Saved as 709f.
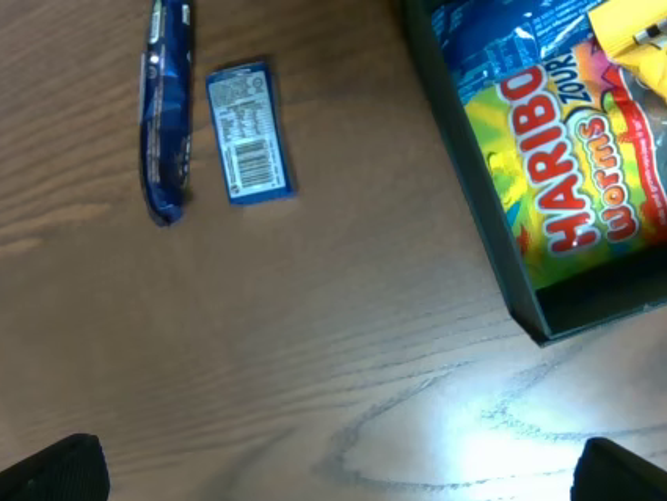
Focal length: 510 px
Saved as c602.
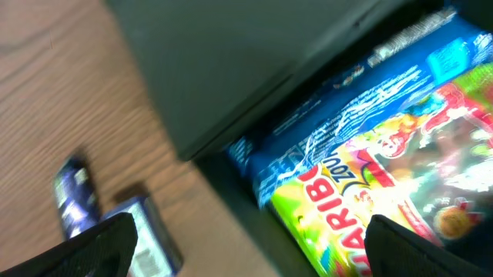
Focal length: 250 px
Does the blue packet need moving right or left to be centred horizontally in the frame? Left.
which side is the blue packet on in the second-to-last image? Left.
